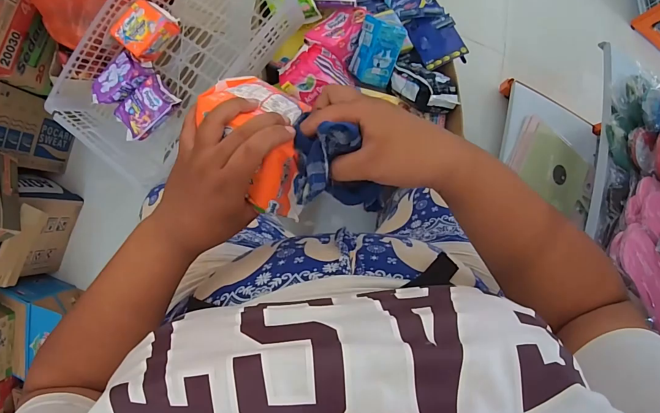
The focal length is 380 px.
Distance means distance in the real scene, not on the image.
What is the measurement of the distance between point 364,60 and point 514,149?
562mm

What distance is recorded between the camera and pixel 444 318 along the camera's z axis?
0.193 metres

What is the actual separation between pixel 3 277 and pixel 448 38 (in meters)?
1.224

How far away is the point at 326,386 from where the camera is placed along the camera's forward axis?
0.160 m

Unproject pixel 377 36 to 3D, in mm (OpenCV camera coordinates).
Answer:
(98, -323, 660)

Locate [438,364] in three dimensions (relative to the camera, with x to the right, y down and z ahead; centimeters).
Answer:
(5.6, 7.5, 16.8)

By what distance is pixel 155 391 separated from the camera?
15.5 cm

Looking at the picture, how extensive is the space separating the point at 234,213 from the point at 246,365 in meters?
0.181

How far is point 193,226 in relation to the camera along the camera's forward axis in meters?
0.305

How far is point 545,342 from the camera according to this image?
17.2cm

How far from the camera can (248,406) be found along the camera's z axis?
0.490ft

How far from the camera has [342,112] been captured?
0.300 meters

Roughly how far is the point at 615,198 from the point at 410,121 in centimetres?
53.4

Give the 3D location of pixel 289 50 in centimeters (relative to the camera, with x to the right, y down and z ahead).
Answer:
(-7.7, -34.4, 77.3)

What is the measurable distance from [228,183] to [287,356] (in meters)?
0.170

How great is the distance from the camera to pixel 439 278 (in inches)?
13.05

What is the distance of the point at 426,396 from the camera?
155mm
